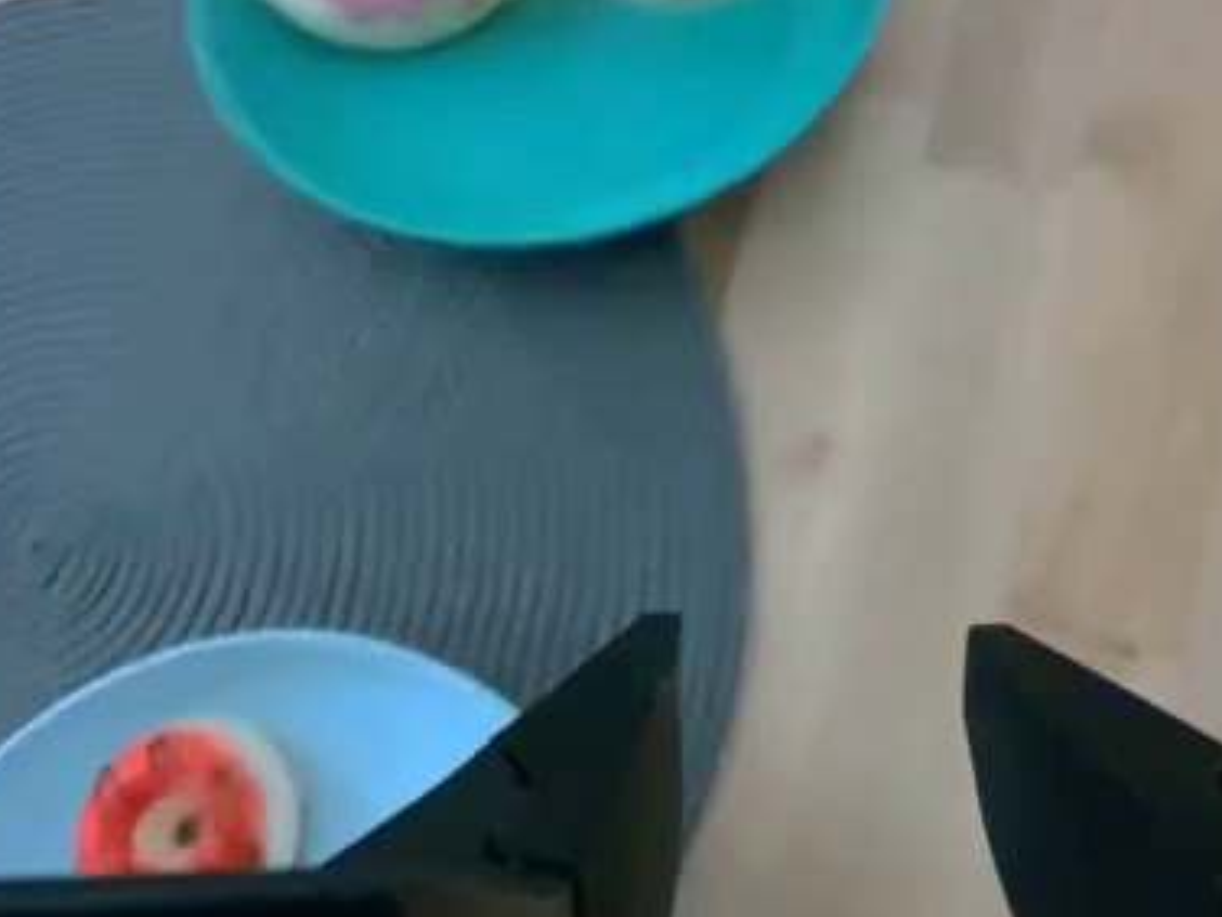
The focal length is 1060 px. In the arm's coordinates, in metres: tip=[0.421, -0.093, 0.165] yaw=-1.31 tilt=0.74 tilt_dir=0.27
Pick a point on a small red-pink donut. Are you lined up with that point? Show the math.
Small red-pink donut: pixel (173, 804)
Spot straight below the gripper: (792, 806)
Offset right in the image ≈ -0.140 m
Offset up in the image ≈ -0.001 m
Image right, in the arm's axes = (cos(yaw), sin(yaw)) = (cos(-1.31), sin(-1.31)) = (0.258, -0.966)
Image up, in the arm's axes = (-sin(yaw), cos(yaw)) = (0.966, 0.258)
Move = offset right · image right + offset up · image up = -0.140 · (0.258, -0.966) + (-0.001) · (0.966, 0.258) = (-0.037, 0.135) m
Target = tip + move = (0.421, -0.093) + (-0.037, 0.135) = (0.384, 0.042) m
Distance to move = √((-0.037)² + 0.135²) = 0.140 m
Lined up (within 0.02 m)? 0.140 ≥ 0.02, so no
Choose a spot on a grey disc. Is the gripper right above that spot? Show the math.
Grey disc: pixel (89, 375)
Spot straight below the gripper: (792, 806)
Offset right in the image ≈ -0.195 m
Offset up in the image ≈ 0.115 m
Image right, in the arm's axes = (cos(yaw), sin(yaw)) = (cos(-1.31), sin(-1.31)) = (0.258, -0.966)
Image up, in the arm's axes = (-sin(yaw), cos(yaw)) = (0.966, 0.258)
Move = offset right · image right + offset up · image up = -0.195 · (0.258, -0.966) + 0.115 · (0.966, 0.258) = (0.061, 0.218) m
Target = tip + move = (0.421, -0.093) + (0.061, 0.218) = (0.482, 0.125) m
Distance to move = √(0.061² + 0.218²) = 0.226 m
Lined up (within 0.02 m)? 0.226 ≥ 0.02, so no
